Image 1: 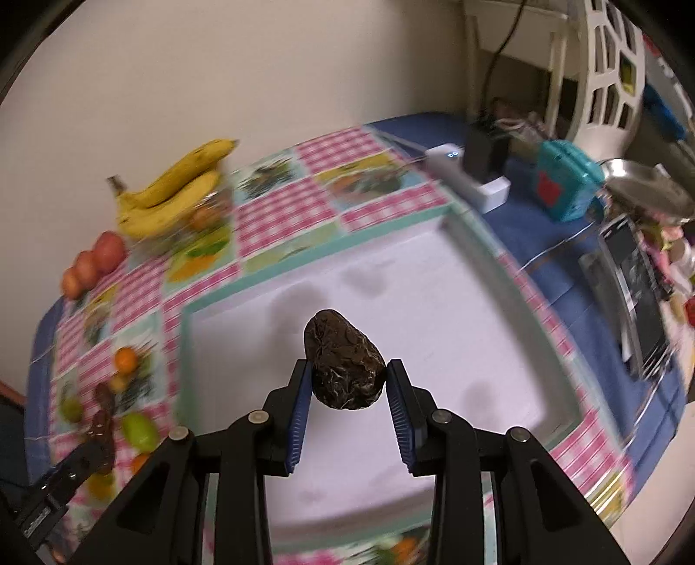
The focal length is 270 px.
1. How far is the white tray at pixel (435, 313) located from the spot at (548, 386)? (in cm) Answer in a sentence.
My estimate is 11.6 cm.
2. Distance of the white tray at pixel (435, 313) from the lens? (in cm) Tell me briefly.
20.9 cm from the camera.
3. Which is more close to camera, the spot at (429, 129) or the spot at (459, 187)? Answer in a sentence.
The spot at (459, 187) is in front.
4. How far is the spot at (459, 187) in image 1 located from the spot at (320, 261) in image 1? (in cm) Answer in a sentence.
My estimate is 18.8 cm.
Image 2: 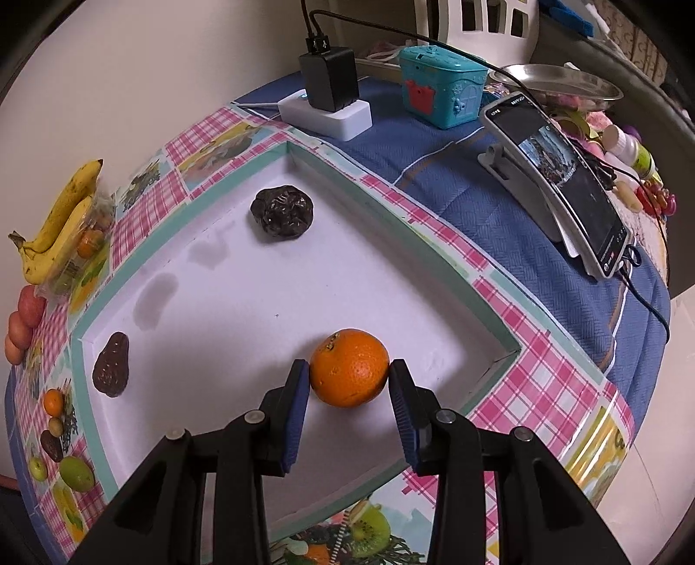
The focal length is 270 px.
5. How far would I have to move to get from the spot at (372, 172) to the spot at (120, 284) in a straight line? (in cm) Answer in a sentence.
My estimate is 24.0 cm.
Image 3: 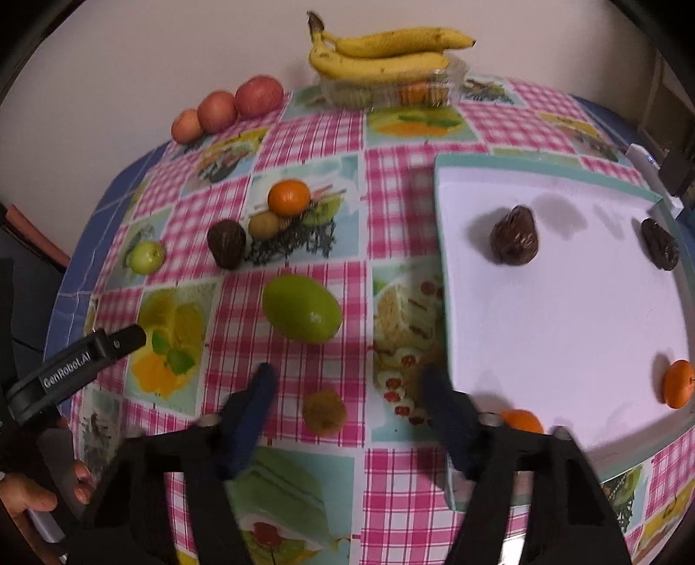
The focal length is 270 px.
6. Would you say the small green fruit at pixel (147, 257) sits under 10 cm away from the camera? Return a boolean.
false
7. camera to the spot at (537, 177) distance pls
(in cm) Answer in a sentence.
I'd estimate 16.0 cm.
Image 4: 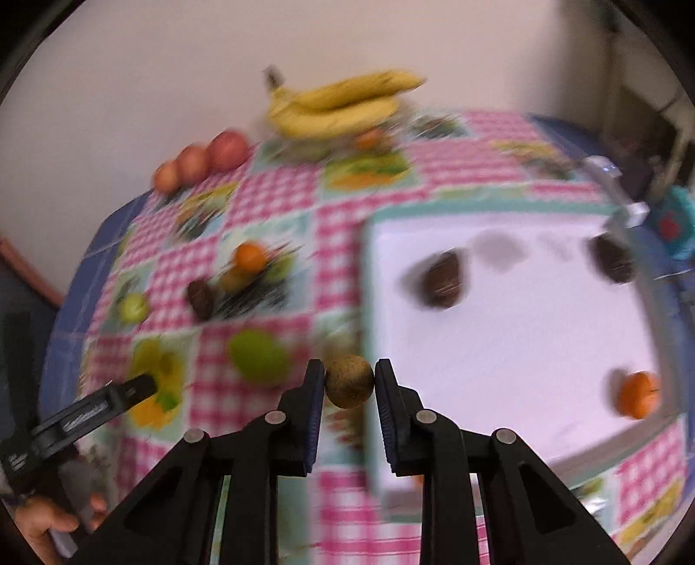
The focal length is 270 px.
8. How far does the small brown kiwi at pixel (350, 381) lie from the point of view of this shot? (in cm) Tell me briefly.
Looks like 11.7 cm.
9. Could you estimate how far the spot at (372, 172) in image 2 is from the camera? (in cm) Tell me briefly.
20.1 cm.
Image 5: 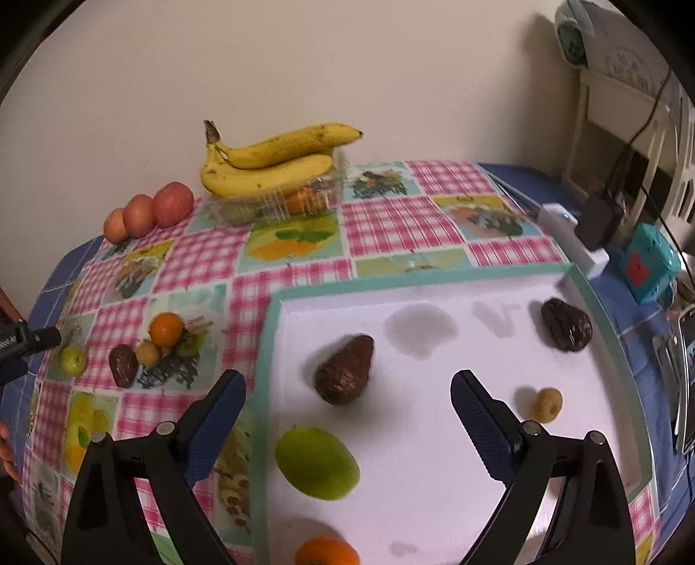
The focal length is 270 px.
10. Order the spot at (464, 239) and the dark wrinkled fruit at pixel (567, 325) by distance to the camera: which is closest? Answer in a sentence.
The dark wrinkled fruit at pixel (567, 325) sits closer.
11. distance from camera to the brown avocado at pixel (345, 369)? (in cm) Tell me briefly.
Looks like 15.5 cm.
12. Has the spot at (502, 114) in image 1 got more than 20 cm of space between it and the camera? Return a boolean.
true
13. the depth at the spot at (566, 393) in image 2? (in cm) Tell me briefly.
About 11.1 cm from the camera.
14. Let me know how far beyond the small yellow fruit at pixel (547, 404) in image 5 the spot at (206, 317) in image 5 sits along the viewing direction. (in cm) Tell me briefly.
10.2 cm, approximately.
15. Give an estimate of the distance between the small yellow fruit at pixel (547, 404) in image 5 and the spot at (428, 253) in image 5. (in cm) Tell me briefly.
Straight line: 17.0 cm.
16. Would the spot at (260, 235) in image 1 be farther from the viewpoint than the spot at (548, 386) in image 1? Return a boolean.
true
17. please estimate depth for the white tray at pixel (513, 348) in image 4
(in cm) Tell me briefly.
16.1 cm, roughly.
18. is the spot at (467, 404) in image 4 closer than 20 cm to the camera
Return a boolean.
true
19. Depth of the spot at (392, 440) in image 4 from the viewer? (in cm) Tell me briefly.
7.3 cm from the camera.
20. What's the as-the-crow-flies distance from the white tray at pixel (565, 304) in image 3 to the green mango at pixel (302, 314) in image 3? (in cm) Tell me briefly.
About 16.8 cm.
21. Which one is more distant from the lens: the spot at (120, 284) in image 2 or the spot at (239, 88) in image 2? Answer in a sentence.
The more distant is the spot at (239, 88) in image 2.
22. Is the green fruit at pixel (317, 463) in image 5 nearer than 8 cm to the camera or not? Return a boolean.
false
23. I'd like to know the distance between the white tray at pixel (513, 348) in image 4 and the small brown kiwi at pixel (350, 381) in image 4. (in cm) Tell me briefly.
Around 12.5 cm, point to point.
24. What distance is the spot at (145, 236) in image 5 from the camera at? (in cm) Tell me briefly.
Roughly 36.4 cm.
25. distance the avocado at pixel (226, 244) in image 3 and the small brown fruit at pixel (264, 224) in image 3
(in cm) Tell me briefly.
Estimated: 3.3 cm.
